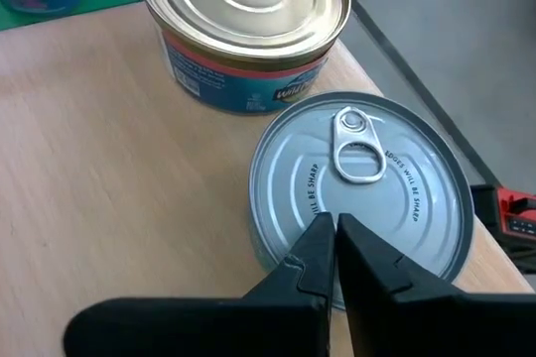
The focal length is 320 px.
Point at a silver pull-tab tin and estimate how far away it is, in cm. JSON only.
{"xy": [360, 193], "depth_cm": 12.2}
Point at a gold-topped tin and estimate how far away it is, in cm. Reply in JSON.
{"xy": [249, 45], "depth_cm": 11.5}
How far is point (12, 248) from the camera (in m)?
0.110
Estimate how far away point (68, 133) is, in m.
0.130
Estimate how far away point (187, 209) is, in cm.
12.9
